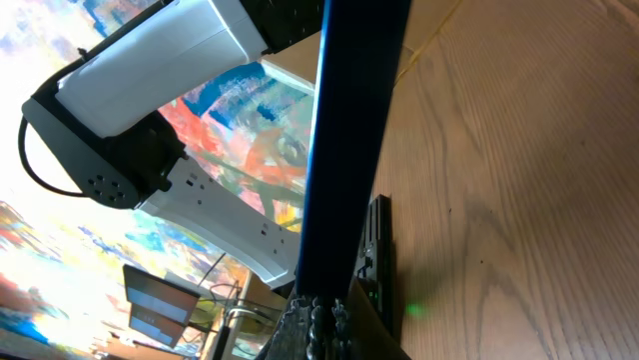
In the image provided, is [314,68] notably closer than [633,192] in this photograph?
No

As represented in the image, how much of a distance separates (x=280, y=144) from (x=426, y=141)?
1.974ft

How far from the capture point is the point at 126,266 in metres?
1.487

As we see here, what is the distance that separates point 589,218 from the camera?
10.40 inches

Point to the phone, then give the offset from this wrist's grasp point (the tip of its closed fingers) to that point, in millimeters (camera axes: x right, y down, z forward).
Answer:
(348, 130), offset (5, -42, -44)

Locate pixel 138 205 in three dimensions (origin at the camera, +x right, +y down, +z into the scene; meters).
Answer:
(-0.171, 0.026, 0.310)

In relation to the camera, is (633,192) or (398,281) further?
(398,281)

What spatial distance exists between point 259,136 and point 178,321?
4.082 ft

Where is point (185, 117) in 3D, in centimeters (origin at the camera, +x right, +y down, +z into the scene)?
(-41.6, -19.4, 102.5)

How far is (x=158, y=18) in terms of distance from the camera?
0.212 meters

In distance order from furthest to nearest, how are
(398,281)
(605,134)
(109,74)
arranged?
(398,281)
(605,134)
(109,74)

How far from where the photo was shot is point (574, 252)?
0.869 feet

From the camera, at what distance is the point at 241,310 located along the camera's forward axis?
4.898ft

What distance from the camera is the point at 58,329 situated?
2525mm

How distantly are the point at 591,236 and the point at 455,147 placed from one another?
24.0 centimetres

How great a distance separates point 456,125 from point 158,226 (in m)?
1.490

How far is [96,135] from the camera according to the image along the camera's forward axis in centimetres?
27.1

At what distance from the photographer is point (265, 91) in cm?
94.9
